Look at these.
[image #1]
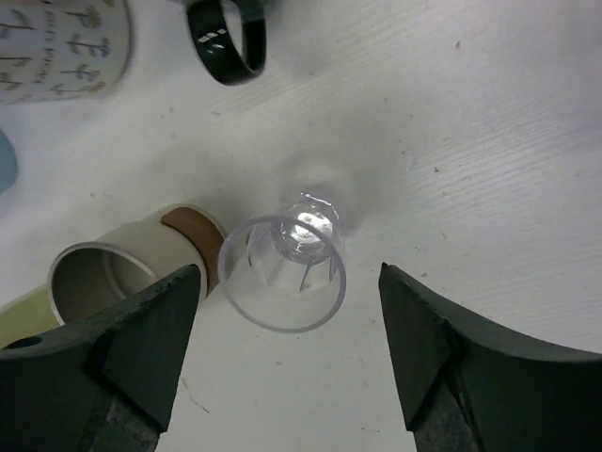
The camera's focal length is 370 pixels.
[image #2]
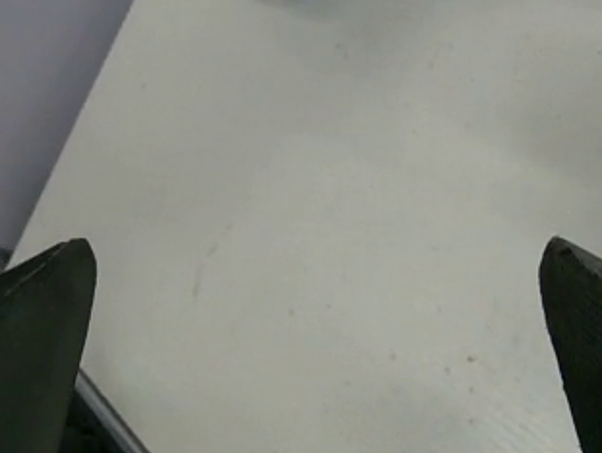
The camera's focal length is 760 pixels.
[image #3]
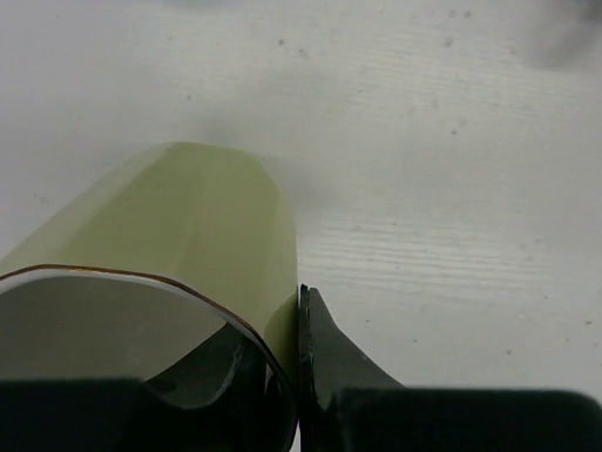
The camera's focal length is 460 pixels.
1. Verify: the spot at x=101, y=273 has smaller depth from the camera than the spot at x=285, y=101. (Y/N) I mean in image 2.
N
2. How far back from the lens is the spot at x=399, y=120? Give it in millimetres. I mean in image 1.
About 203 mm.
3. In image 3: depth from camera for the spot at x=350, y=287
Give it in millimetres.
The depth is 268 mm.
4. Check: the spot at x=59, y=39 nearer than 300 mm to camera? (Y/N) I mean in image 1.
Y
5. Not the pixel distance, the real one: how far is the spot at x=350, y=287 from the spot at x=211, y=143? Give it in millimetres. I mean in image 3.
approx 113 mm
